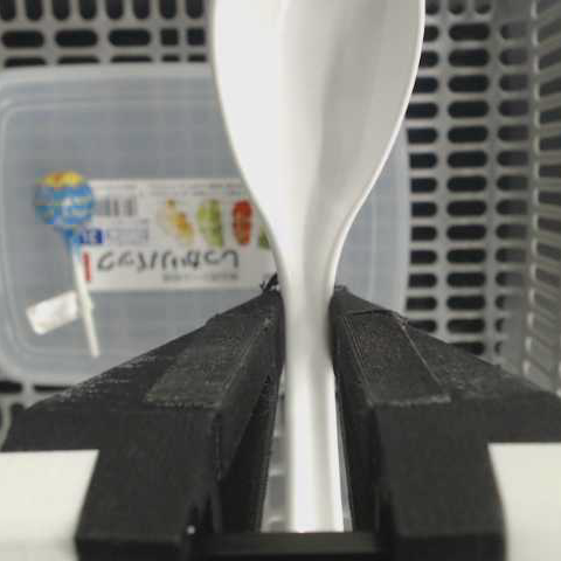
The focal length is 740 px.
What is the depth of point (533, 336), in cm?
44.1
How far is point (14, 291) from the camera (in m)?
0.363
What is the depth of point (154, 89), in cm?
35.2
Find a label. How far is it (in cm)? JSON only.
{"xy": [159, 234], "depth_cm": 36.3}
